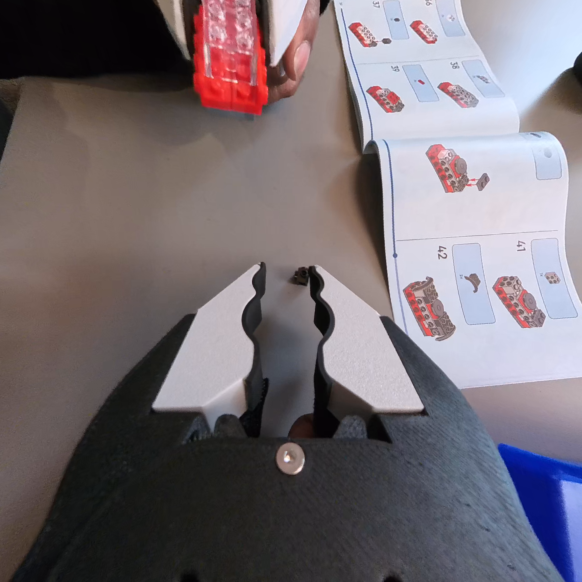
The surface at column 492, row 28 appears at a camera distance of 24.3 cm.
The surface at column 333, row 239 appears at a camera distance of 17.9 cm.
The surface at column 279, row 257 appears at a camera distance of 17.4 cm.
